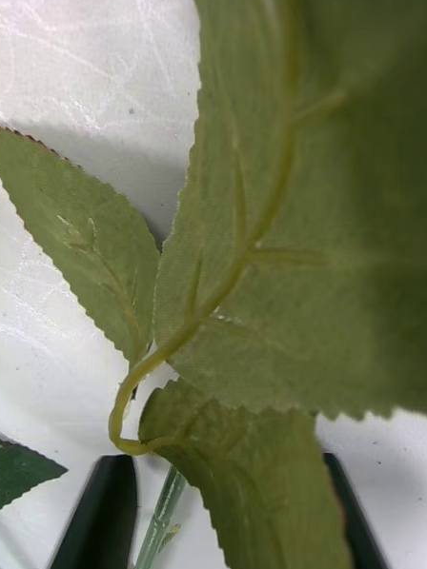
### What's the range from the camera to the thin green stem at [160, 526] in inches?
Maybe 5.0 in.

### What's the range from the camera to pixel [11, 216] in inches?
Maybe 3.1 in.

### What's the range from the camera to pixel [209, 525] in inches?
Maybe 4.8 in.

### What's the range from the camera to pixel [203, 520] in inches?
Maybe 4.8 in.

### What's the range from the camera to pixel [129, 447] in inches?
Maybe 4.3 in.

### What's the range from the camera to pixel [167, 35] in inches?
Maybe 2.3 in.

